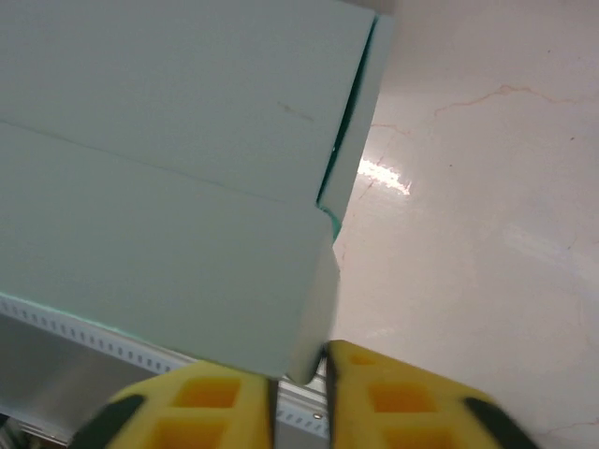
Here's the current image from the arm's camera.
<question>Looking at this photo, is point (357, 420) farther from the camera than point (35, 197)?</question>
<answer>No</answer>
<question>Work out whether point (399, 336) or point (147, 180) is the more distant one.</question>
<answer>Point (399, 336)</answer>
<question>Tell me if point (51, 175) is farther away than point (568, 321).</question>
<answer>No</answer>
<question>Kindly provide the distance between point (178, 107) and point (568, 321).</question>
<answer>262 millimetres</answer>
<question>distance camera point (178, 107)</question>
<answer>95 millimetres</answer>
